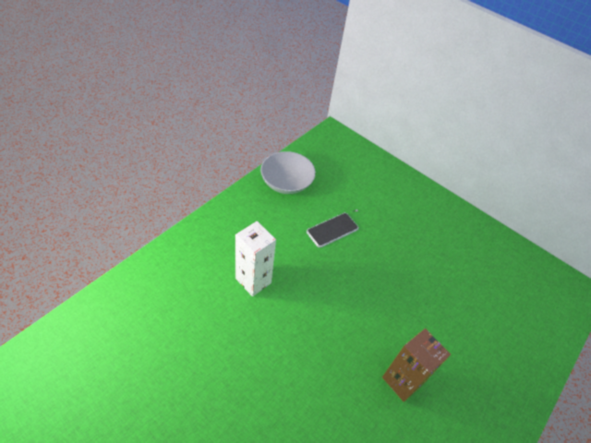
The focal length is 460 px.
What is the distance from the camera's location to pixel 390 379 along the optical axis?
3.643 feet

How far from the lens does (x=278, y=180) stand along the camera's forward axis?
59.52 inches

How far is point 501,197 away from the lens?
1.45 meters

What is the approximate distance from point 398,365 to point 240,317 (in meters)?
0.42

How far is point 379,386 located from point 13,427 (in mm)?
824

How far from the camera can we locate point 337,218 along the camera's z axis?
1.43m

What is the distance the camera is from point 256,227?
3.705 ft

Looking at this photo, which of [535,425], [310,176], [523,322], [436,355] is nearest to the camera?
[436,355]

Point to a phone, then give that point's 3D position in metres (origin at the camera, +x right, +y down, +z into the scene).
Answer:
(331, 230), at (0.111, 0.027, 1.400)

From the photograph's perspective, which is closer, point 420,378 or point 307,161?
point 420,378

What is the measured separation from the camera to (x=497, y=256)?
4.636 feet

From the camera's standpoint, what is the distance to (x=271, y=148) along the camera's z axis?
2839 mm

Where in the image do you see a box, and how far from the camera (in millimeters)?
[415,365], 988 millimeters

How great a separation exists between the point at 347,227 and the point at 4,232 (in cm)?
181.9

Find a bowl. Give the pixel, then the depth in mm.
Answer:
[287, 172], 1537 mm

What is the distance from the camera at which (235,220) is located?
1.40 meters

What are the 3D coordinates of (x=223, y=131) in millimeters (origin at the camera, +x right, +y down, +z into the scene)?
(-449, -565, 2888)

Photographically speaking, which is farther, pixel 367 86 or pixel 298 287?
pixel 367 86

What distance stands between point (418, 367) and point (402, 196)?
68.3 cm

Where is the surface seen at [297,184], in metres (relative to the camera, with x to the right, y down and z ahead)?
(0.008, -0.123, 1.510)
